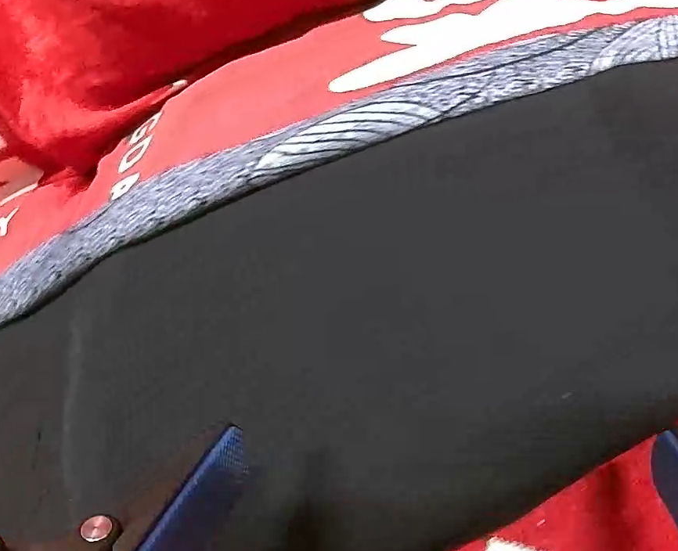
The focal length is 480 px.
1. If you measured straight from the point at (67,545) to the point at (320,272) with a ruler, what would you get in cm? Round it.
The point at (67,545) and the point at (320,272) are 12 cm apart.
2. With the point at (67,545) as zero, what's the depth of the point at (320,272) in cm? Round it.
The extra depth of the point at (320,272) over the point at (67,545) is 10 cm.
3. Tell me how far into the scene the point at (103,130) sits, measured from the camera. In cm, please. Round it.
Looking through the camera, the point at (103,130) is about 36 cm away.
4. Tell me how far into the scene the point at (232,369) sits, measured from the camera. In cm, please. Round it.
From the lens, the point at (232,369) is about 17 cm away.
5. For this image, determine the depth of the point at (337,79). In cm, please. Round it.
The point at (337,79) has a depth from the camera of 27 cm.
